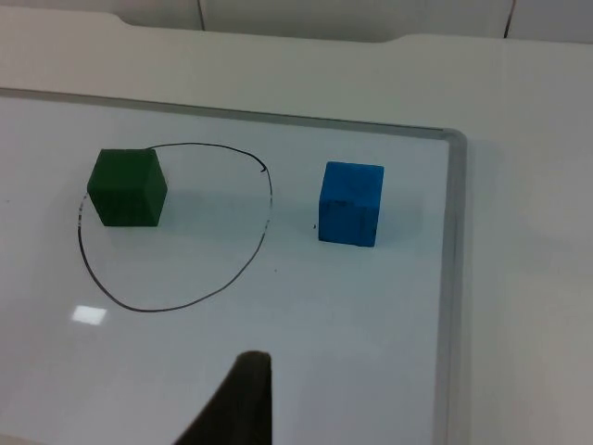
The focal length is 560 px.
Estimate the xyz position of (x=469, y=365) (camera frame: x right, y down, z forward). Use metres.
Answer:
(0.124, 0.091, 0.405)

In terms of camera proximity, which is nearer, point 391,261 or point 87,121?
point 391,261

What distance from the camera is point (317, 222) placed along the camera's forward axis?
499 mm

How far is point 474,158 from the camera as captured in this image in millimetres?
551

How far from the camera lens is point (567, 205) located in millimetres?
503

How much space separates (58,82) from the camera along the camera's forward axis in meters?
0.675

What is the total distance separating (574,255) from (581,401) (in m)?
0.132

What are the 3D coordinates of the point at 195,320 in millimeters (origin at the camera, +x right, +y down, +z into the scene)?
(-77, 63, 439)

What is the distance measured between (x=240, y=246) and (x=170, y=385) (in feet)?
0.439

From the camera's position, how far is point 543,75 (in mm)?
636

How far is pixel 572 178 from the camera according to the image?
20.67 inches

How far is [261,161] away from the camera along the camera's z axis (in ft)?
1.827

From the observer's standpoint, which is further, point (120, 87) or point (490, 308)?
point (120, 87)

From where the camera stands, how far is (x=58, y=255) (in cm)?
49.0

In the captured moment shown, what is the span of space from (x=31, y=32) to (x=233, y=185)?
43.0 centimetres

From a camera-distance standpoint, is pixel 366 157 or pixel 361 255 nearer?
pixel 361 255

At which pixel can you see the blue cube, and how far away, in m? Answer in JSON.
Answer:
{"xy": [350, 203], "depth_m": 0.441}

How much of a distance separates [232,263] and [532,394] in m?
0.246
